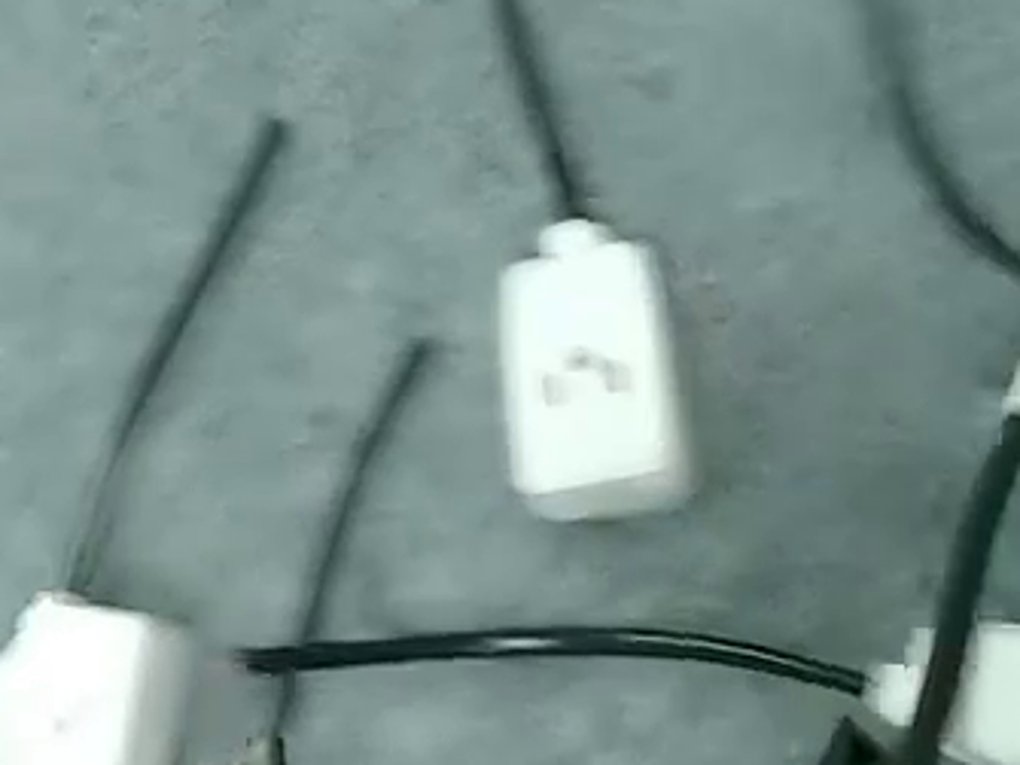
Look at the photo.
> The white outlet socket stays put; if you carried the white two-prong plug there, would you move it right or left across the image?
right
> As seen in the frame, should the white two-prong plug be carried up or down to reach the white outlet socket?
up
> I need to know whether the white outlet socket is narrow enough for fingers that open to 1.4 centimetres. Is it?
nope
